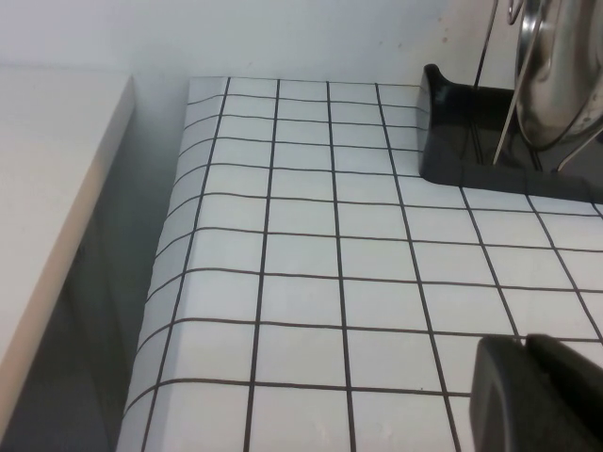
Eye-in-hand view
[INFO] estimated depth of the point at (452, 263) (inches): 15
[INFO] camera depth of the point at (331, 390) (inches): 12
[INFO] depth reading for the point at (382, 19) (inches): 22
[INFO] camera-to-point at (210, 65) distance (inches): 23
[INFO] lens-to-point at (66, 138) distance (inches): 19
